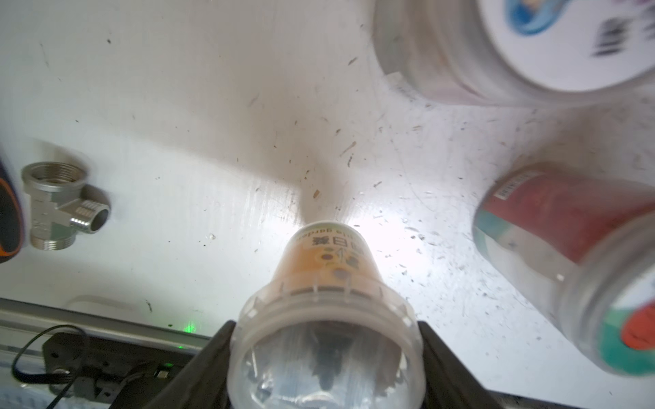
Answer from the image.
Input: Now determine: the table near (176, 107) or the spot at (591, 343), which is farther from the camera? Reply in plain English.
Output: Between the table near (176, 107) and the spot at (591, 343), the more distant from the lens is the table near (176, 107).
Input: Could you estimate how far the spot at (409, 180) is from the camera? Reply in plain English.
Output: The spot at (409, 180) lies at roughly 6.4 inches from the camera.
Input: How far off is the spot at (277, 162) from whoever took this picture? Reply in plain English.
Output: The estimated depth of the spot at (277, 162) from the camera is 6.1 inches.
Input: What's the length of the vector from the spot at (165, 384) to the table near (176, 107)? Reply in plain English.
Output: The distance separating the spot at (165, 384) and the table near (176, 107) is roughly 8.7 inches.
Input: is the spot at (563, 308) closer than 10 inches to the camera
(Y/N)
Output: Y
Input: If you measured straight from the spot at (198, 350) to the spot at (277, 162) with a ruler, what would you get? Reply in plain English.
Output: Measured in 3D, the distance from the spot at (198, 350) to the spot at (277, 162) is 7.2 inches.
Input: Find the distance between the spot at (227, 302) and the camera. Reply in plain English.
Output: The distance from the camera to the spot at (227, 302) comes out to 7.8 inches.
